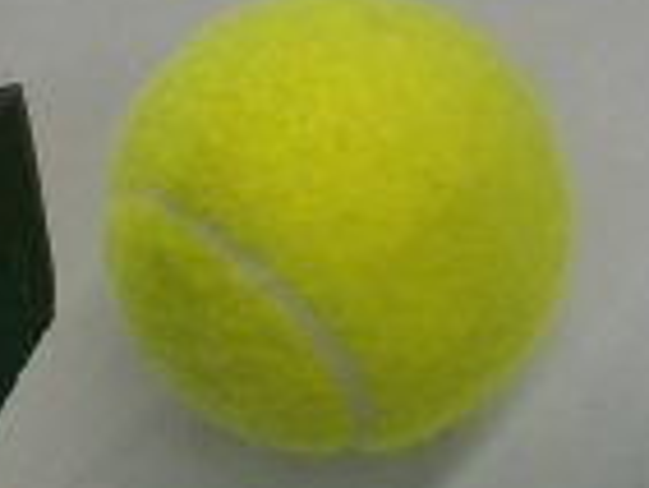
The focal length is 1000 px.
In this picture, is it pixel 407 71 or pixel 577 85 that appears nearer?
pixel 407 71

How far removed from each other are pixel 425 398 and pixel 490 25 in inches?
3.59

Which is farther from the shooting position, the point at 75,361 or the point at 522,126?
the point at 75,361

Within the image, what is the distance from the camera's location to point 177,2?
0.188 metres

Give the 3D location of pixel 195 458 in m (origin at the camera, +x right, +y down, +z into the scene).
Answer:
(-0.021, 0.035, 0.167)

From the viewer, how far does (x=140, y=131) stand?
13.0 centimetres

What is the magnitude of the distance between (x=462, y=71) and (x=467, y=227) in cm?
2.1

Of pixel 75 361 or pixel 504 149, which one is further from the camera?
pixel 75 361

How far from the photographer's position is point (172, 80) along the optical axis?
129 mm

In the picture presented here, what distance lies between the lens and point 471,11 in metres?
0.192

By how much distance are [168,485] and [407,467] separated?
40mm

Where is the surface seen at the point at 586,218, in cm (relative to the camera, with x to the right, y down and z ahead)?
(4.9, -0.5, 18.3)

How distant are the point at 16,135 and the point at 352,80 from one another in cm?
4.1

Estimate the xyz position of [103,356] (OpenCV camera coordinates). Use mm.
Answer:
(-36, 19, 171)

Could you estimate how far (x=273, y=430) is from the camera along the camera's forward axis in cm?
13.3

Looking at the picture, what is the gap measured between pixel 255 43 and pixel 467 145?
0.029 meters

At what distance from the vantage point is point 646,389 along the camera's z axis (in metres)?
0.176

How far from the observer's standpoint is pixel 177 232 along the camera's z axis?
0.401 feet

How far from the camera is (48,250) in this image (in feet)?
0.328

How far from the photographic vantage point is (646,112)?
19.0 centimetres
